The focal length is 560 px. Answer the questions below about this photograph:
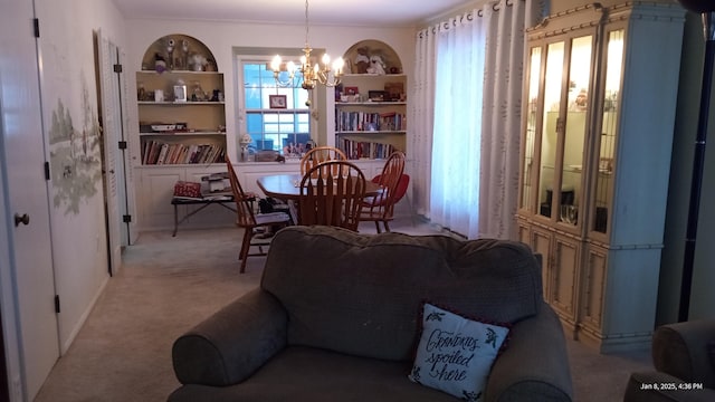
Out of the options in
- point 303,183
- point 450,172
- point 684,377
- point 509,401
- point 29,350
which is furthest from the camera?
point 450,172

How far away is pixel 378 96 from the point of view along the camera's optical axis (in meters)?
6.97

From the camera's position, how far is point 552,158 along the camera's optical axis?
3.49 metres

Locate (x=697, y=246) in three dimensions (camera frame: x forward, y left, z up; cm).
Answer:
(294, -177, -24)

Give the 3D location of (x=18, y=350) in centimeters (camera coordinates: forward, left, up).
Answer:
(240, 144, -64)

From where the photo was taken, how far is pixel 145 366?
2.91 metres

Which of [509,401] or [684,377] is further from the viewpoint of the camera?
[684,377]

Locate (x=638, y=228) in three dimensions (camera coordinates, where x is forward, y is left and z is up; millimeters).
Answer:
(3000, -1494, -146)

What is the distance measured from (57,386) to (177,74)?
448 cm

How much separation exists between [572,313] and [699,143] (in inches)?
50.1

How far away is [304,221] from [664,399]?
285 cm

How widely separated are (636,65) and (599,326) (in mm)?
1397

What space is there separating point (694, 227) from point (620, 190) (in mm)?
506

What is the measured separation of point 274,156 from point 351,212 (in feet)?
8.53

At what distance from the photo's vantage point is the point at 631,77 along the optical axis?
287cm

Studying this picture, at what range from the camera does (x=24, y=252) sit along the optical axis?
2.50 meters

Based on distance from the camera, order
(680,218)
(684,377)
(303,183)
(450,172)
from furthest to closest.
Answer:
1. (450,172)
2. (303,183)
3. (680,218)
4. (684,377)

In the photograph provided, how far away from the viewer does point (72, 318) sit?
3248mm

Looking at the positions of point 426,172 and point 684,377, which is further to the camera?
point 426,172

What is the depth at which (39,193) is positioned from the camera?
2754 millimetres

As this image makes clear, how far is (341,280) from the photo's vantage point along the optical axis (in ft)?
6.95

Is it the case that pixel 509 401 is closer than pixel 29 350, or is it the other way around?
pixel 509 401

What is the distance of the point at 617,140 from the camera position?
2.92m
